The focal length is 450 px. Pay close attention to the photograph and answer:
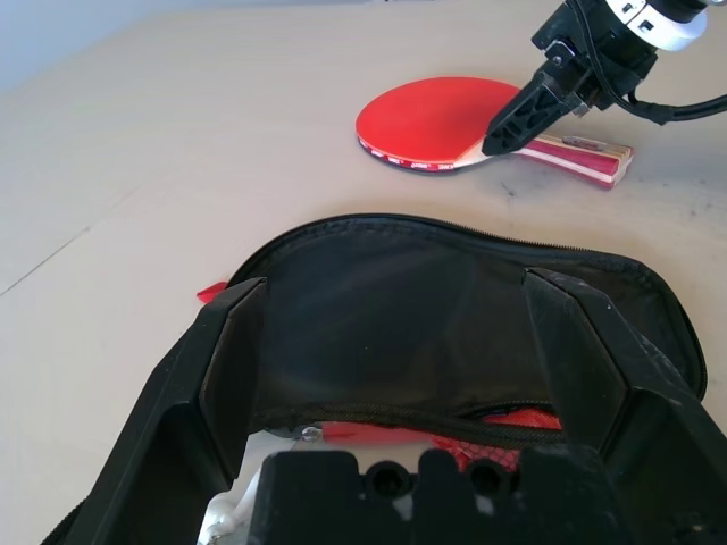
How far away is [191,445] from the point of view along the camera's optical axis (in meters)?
0.081

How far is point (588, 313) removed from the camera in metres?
0.088

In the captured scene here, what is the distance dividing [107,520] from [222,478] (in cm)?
2.9

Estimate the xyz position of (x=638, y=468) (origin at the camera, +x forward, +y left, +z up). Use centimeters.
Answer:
(7.5, -4.6, -3.2)

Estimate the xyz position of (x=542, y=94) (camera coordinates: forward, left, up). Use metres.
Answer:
(0.298, -0.119, 0.121)

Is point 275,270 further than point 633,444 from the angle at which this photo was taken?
Yes

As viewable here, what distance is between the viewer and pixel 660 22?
0.251 metres

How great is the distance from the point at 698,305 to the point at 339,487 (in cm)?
26.2

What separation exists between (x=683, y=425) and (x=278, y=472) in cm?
6.0

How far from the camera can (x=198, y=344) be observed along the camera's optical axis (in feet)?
0.292

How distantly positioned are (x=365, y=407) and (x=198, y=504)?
0.133m

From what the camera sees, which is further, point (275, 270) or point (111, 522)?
point (275, 270)

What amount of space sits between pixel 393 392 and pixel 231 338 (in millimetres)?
149

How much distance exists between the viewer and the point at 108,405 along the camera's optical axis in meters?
0.265

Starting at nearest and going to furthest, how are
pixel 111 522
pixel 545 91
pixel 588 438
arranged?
pixel 111 522
pixel 588 438
pixel 545 91

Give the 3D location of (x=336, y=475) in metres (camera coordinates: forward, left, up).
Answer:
(0.064, 0.004, -0.029)

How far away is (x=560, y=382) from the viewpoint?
0.315ft

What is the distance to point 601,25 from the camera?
265 mm

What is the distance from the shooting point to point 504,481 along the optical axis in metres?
0.063

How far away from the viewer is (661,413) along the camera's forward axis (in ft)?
0.230

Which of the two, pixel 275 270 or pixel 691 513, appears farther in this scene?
pixel 275 270

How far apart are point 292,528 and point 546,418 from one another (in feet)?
0.553

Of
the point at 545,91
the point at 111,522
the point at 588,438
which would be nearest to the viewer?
the point at 111,522
